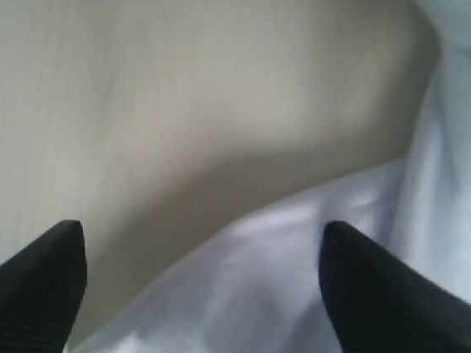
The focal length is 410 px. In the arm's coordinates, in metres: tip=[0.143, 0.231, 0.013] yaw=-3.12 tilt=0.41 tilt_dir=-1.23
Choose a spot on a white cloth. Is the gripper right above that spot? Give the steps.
White cloth: pixel (243, 294)
Spot straight below the gripper: (207, 233)
Gap right in the image ≈ 0.013 m
Gap up in the image ≈ -0.019 m
Image right, in the arm's axes = (cos(yaw), sin(yaw)) = (cos(-3.12), sin(-3.12)) = (-1.000, -0.022)
Image up, in the arm's axes = (-sin(yaw), cos(yaw)) = (0.022, -1.000)
Move = gap right * image right + gap up * image up = 0.013 * (-1.000, -0.022) + (-0.019) * (0.022, -1.000) = (-0.013, 0.019) m
Goal = tip + move = (0.143, 0.231) + (-0.013, 0.019) = (0.130, 0.250) m
Distance to move = sqrt((-0.013)^2 + 0.019^2) = 0.023 m
Lined up (within 0.02 m)? 0.023 >= 0.02, so no
